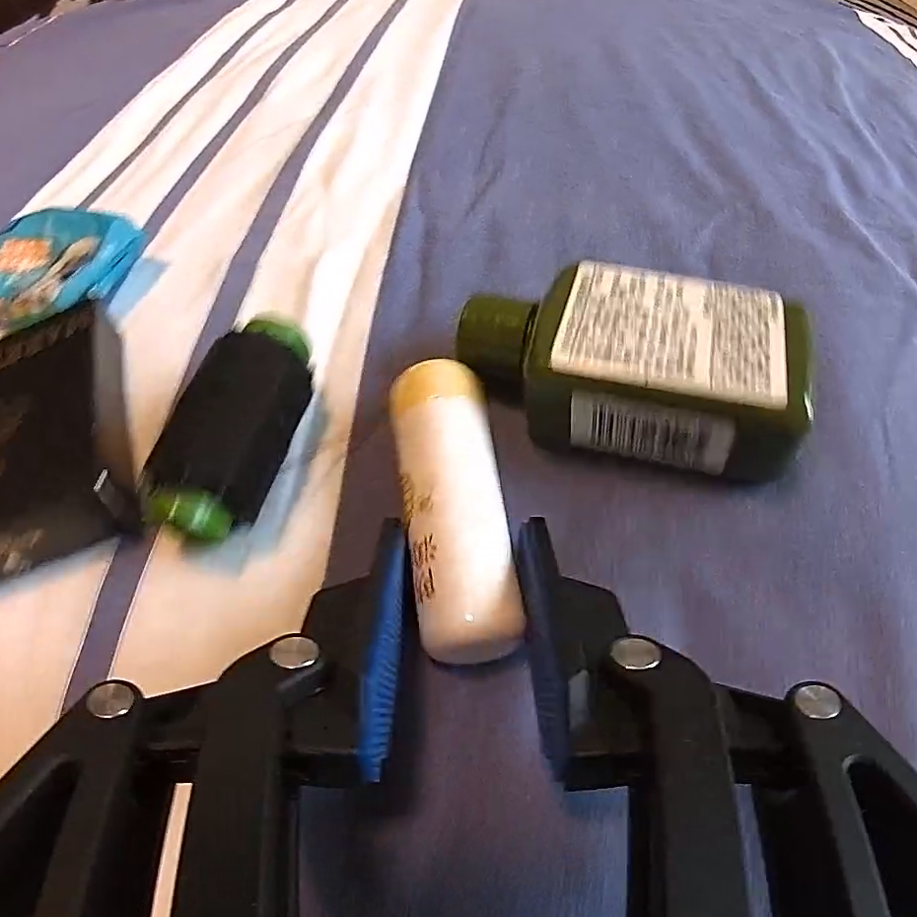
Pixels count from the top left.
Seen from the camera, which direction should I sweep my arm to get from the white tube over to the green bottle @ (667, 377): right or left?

Right

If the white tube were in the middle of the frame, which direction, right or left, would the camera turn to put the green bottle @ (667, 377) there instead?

Right

